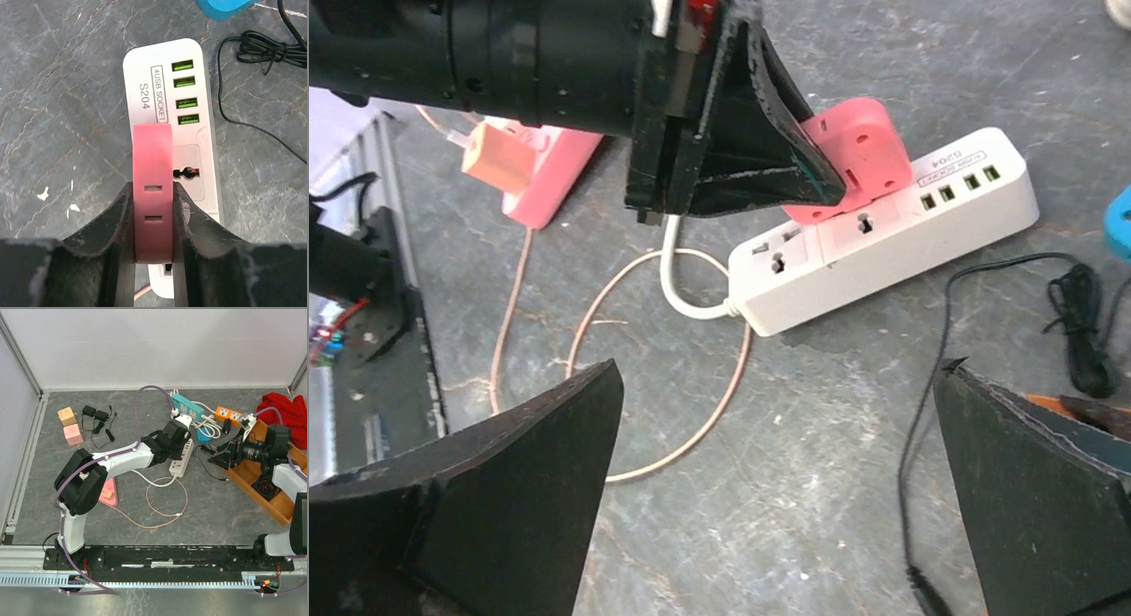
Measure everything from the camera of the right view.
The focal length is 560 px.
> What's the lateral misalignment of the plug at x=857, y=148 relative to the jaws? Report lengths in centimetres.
3.5 cm right
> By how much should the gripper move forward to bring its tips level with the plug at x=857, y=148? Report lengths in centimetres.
13.2 cm
